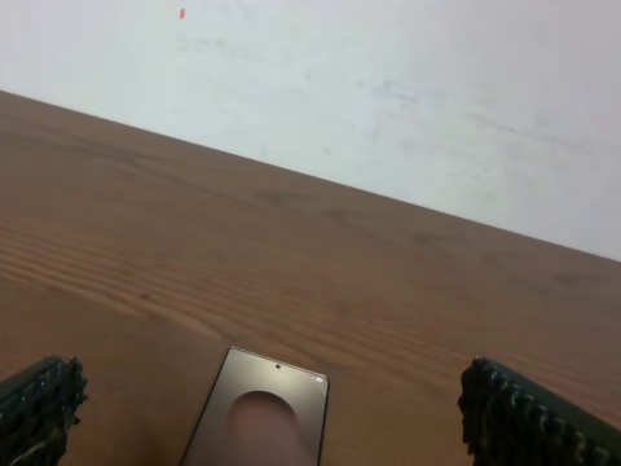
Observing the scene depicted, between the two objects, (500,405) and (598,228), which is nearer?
(500,405)

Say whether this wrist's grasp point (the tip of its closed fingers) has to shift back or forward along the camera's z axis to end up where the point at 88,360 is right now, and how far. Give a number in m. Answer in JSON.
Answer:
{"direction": "forward", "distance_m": 0.166}

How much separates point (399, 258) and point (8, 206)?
40.4cm

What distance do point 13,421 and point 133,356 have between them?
0.22 meters

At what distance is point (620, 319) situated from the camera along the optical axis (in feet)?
1.72

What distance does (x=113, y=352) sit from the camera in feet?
0.89

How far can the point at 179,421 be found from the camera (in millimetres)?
248

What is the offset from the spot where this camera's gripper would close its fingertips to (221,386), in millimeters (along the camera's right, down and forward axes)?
(-49, 66, 174)

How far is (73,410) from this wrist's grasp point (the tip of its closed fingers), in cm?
4.7

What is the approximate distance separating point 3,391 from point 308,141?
1.797ft

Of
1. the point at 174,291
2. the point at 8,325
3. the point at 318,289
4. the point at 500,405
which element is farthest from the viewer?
the point at 318,289

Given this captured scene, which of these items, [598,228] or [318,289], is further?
[598,228]

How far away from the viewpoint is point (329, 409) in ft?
0.95

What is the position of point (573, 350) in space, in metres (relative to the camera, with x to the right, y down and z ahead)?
(0.260, 0.117, 0.440)

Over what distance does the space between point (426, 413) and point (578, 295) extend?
342 mm

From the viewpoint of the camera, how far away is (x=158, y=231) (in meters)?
0.40

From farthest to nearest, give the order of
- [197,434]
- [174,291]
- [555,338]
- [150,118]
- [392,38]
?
1. [150,118]
2. [392,38]
3. [555,338]
4. [174,291]
5. [197,434]

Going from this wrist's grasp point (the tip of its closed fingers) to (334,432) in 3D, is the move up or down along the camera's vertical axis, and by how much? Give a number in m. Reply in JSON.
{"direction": "down", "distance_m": 0.097}

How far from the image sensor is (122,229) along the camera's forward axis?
1.261 ft

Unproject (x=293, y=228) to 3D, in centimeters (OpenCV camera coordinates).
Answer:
(-2.1, -0.5, 47.9)

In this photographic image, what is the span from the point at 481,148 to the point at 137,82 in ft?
1.58

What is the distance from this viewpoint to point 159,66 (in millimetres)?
546

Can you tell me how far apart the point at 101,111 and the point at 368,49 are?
0.38m

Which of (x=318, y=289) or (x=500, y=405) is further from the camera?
(x=318, y=289)

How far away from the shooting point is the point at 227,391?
26.8cm

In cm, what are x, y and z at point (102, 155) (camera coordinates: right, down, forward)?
(-25.3, -9.4, 49.0)

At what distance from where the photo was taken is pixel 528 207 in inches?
25.26
